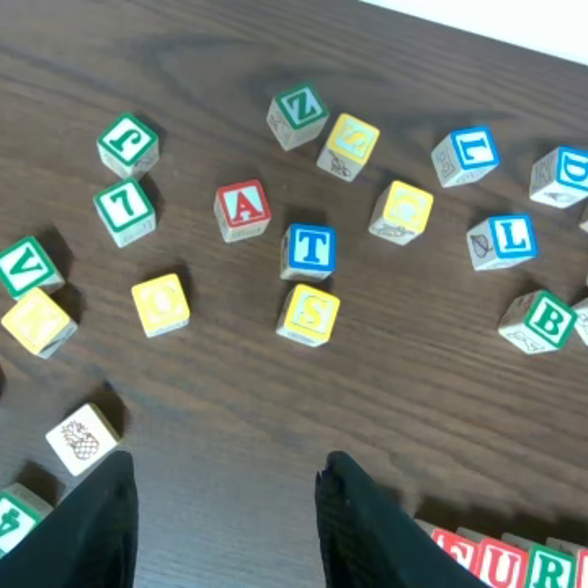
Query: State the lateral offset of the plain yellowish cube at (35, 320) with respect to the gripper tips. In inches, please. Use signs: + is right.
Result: -4.4
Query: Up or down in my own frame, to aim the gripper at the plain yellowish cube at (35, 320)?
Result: down
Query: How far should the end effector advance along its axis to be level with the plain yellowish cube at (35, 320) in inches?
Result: 8.1
